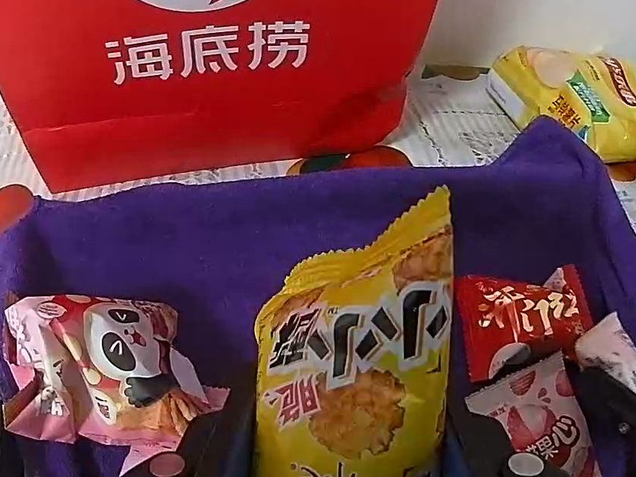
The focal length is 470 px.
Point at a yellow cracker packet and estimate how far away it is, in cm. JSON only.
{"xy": [353, 338], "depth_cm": 8.7}
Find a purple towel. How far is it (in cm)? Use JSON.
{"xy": [213, 251], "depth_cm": 22.4}
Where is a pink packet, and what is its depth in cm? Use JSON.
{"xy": [99, 368], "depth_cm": 14.1}
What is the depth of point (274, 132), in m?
0.26
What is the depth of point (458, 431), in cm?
8.7
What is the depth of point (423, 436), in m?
0.09
